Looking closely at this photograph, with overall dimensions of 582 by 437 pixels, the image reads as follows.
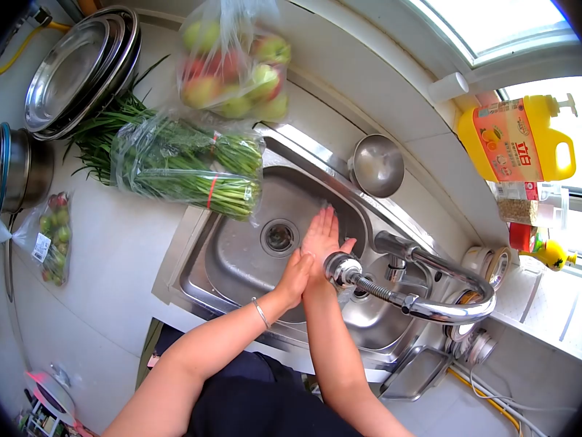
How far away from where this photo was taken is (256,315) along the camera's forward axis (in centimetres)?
33.0

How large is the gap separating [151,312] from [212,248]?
227mm

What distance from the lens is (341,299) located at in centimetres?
51.2

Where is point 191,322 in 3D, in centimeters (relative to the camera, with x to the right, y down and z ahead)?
(-21.3, 22.0, 40.5)

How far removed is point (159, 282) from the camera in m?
0.385

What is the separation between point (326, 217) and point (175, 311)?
0.383 metres

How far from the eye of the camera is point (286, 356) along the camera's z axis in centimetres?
47.1

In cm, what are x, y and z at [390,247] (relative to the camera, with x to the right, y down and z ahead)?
(22.0, 6.2, 45.8)

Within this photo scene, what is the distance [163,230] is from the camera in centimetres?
38.2

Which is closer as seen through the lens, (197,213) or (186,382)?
(186,382)

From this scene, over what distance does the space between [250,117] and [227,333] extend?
0.357m

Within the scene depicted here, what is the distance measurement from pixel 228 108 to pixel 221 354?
1.263 ft

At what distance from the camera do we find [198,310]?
1.333 ft

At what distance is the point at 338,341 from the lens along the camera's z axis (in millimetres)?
332

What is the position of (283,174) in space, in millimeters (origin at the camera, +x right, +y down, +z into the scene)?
(-19, -113, 570)

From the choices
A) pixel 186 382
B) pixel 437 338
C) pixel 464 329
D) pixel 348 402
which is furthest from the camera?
pixel 437 338

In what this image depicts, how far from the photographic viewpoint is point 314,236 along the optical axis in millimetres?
442

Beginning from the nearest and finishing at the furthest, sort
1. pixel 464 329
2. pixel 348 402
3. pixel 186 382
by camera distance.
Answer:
pixel 186 382 → pixel 348 402 → pixel 464 329

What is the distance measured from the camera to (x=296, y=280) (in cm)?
36.9

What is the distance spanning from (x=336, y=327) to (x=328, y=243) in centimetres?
16.5

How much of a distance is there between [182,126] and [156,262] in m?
0.265

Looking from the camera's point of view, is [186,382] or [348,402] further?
[348,402]

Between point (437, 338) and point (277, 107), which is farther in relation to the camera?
point (437, 338)
